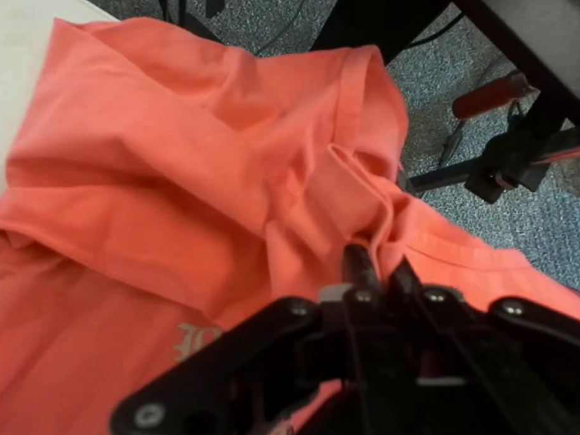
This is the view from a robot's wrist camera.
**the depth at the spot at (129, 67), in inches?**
Around 8.4 in.

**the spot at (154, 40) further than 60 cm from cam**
No.

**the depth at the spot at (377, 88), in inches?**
Around 8.4 in.

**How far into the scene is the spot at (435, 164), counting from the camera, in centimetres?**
Around 112.4 cm.

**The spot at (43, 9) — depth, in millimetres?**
Around 241 mm.

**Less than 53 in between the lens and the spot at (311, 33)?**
Yes.

